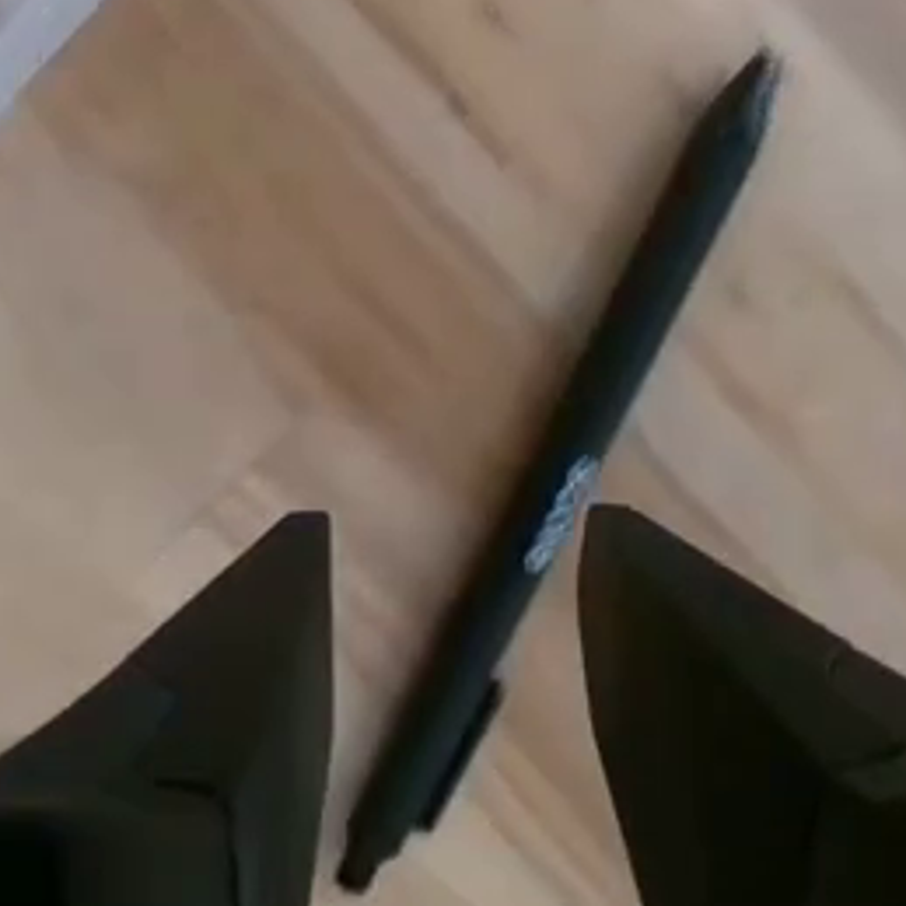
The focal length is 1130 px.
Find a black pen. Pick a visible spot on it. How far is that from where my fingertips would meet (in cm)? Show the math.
Where the fingertips would meet: pixel (452, 551), depth ~ 10.9 cm
Black pen: pixel (449, 708), depth ~ 18.1 cm
Ahead = object depth - fingertip depth = 18.1 - 10.9 = 7.2 cm
Right of the fingertips ~ 0.7 cm
Down from the fingertips ~ 3.8 cm
Straight-line distance = sqrt(ahead**2 + right**2 + down**2) = sqrt(7.2**2 + 0.7**2 + 3.8**2) = 8.2 cm
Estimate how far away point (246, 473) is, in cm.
17.8
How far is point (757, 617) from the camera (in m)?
0.079
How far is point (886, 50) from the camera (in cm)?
16.8
